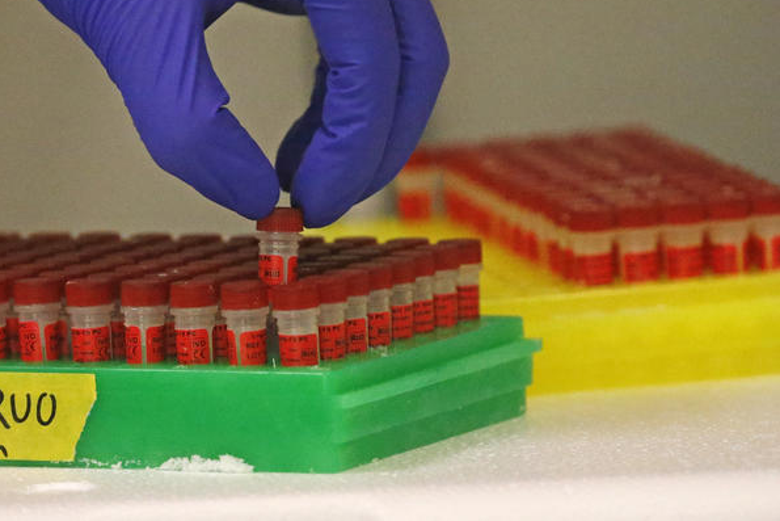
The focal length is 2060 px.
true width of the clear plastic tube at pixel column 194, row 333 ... 1.0 cm
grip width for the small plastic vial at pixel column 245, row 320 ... 1.1 cm
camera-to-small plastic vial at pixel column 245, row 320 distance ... 54.3 cm
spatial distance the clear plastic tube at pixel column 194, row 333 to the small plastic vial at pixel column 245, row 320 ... 1.5 cm
